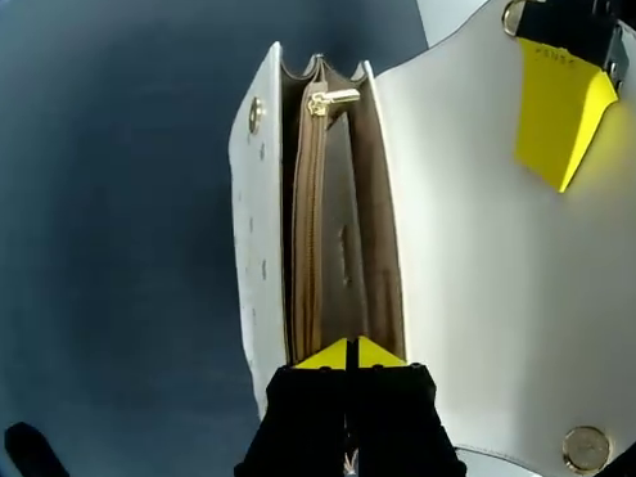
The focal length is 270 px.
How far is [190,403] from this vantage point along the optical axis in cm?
19.3

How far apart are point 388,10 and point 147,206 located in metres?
0.41

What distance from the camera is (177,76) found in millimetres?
201

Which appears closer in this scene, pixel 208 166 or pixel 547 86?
pixel 547 86

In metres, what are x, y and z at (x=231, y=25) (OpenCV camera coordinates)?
(-0.102, -0.228, 0.218)

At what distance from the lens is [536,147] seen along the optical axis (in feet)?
0.19

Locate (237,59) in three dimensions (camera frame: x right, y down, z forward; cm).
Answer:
(-8.6, -17.6, 22.1)

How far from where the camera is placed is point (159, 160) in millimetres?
198

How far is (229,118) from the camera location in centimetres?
21.9

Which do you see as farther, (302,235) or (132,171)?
(132,171)

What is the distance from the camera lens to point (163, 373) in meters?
0.19

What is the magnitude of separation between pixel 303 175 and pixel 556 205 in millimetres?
93

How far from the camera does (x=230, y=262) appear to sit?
0.22 meters

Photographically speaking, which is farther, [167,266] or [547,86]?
[167,266]

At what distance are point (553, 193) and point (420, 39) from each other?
1.248 ft

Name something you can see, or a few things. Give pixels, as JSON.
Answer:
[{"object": "bag", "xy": [492, 279]}]

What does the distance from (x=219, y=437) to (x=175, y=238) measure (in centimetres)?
18.9

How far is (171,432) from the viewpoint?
0.18m
